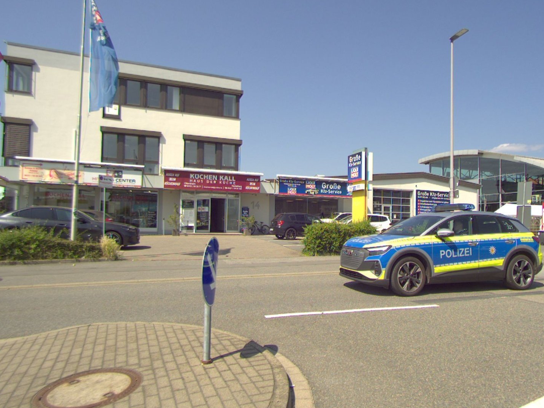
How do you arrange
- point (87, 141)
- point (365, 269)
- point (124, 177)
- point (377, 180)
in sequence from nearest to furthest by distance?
point (365, 269) → point (124, 177) → point (87, 141) → point (377, 180)

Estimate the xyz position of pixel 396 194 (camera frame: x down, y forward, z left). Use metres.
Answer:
(-0.84, 34.66, -11.75)

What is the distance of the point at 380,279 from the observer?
674 cm

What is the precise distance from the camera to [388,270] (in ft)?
22.2

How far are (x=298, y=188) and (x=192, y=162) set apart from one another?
894 centimetres

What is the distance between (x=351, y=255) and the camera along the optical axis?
7.62 meters

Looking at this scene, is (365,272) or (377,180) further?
(377,180)

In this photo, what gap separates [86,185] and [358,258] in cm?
2122

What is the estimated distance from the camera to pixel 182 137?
2582 cm

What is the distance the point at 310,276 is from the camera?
9468 millimetres

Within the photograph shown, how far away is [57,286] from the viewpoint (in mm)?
8111

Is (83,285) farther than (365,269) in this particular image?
Yes

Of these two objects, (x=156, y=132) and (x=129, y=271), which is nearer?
(x=129, y=271)

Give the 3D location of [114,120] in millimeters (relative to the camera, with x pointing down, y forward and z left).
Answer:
(-5107, 24751, 9973)

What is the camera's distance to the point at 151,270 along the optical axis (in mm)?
9924

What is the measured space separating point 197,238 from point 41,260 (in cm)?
1024

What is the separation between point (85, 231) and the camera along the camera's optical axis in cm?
1408

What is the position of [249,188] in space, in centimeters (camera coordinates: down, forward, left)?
(-95, 2458, 144)

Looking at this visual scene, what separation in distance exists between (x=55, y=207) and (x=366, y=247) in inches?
1037

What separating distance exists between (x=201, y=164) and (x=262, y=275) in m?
17.8

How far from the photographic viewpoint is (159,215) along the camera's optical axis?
25.3 metres

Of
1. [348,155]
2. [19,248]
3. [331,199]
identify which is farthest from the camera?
[331,199]

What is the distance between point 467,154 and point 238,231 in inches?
1357
